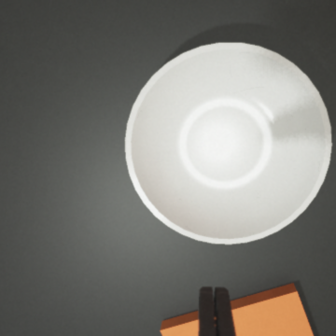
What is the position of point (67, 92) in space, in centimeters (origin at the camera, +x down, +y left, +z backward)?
(-4.5, 5.9, -18.6)

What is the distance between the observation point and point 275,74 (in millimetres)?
151

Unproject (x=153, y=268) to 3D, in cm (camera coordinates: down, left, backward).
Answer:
(6.8, 0.9, -20.9)

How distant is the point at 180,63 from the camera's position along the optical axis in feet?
0.493

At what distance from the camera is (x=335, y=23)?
15.7 cm

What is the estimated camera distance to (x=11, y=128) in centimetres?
19.7

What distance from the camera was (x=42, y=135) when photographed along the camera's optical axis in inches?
7.69

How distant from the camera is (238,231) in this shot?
0.564ft

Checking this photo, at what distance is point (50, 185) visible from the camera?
20.3 centimetres

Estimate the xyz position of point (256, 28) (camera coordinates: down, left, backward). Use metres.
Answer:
(-0.076, -0.048, -0.163)

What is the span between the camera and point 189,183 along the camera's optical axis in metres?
0.185

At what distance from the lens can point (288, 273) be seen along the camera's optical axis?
0.196 meters
